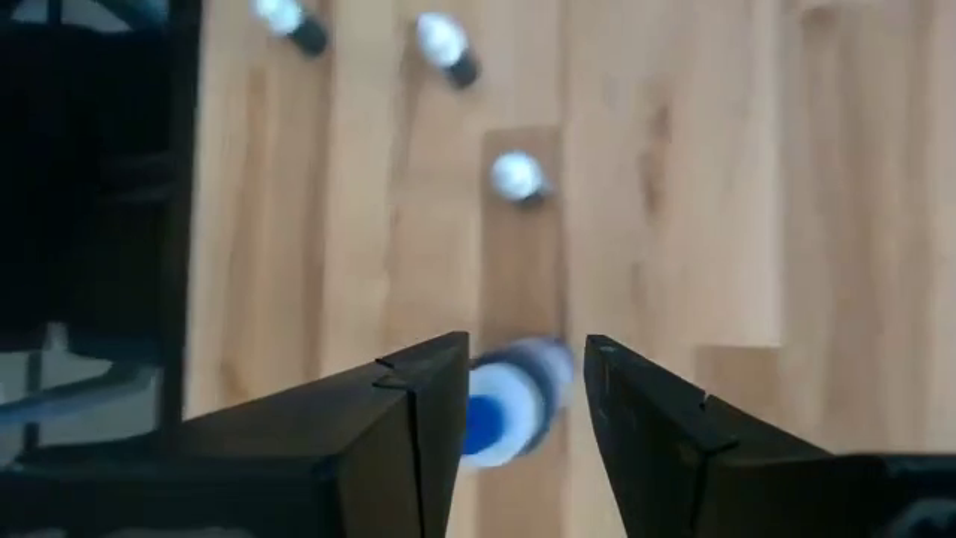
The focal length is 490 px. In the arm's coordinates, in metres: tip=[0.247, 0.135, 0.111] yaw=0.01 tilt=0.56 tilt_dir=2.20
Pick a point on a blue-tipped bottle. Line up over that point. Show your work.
Blue-tipped bottle: pixel (523, 374)
Where the gripper would land: (601, 334)
Offset right in the image ≈ -0.012 m
Offset up in the image ≈ -0.009 m
Image right, in the arm's axes = (cos(yaw), sin(yaw)) = (cos(0.01), sin(0.01)) = (1.000, 0.010)
Image up, in the arm's axes = (-sin(yaw), cos(yaw)) = (-0.010, 1.000)
Move = offset right * image right + offset up * image up = -0.012 * (1.000, 0.010) + (-0.009) * (-0.010, 1.000) = (-0.012, -0.009) m
New position = tip + move = (0.247, 0.135) + (-0.012, -0.009) = (0.235, 0.126) m
Distance to move = sqrt((-0.012)^2 + (-0.009)^2) = 0.015 m
Already lined up (within 0.02 m)? 0.015 < 0.02, so yes
